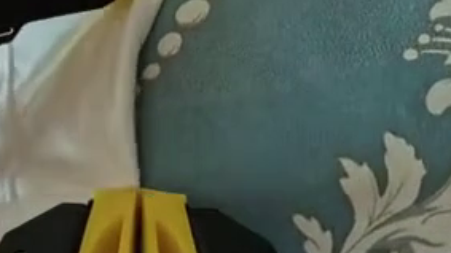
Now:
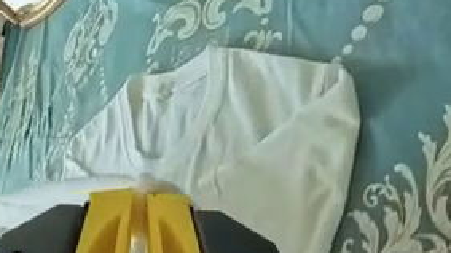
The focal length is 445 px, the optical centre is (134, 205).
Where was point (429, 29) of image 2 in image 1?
[294, 27]
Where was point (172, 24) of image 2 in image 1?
out of view
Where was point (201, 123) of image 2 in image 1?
out of view
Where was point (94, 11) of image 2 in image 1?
out of view
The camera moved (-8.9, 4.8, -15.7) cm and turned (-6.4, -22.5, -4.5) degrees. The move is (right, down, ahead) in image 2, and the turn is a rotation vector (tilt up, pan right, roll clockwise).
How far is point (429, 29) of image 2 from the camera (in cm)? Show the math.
In image 1: (294, 27)
Lens distortion: too large to triangulate
Estimated depth: about 29.3 cm
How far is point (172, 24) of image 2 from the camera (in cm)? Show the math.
In image 1: out of view, so can't triangulate
Estimated depth: about 63.4 cm
